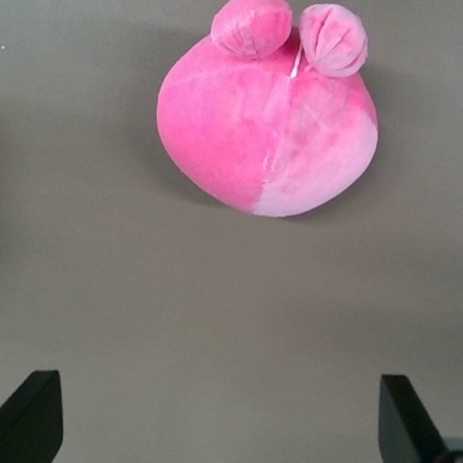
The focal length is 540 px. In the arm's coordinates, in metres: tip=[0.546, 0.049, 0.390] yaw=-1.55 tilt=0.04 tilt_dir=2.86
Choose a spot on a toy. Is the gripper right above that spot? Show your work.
Toy: at (270, 126)
Spot straight below the gripper: (250, 209)
Offset right in the image ≈ 0.017 m
Offset up in the image ≈ 0.070 m
Image right, in the arm's axes = (cos(yaw), sin(yaw)) = (cos(-1.55), sin(-1.55)) = (0.021, -1.000)
Image up, in the arm's axes = (-sin(yaw), cos(yaw)) = (1.000, 0.021)
Move = offset right × image right + offset up × image up = 0.017 × (0.021, -1.000) + 0.070 × (1.000, 0.021) = (0.070, -0.016) m
Goal = tip + move = (0.546, 0.049) + (0.070, -0.016) = (0.616, 0.033) m
Length of the move = √(0.070² + (-0.016)²) = 0.072 m
Lined up (within 0.02 m)? 0.072 ≥ 0.02, so no
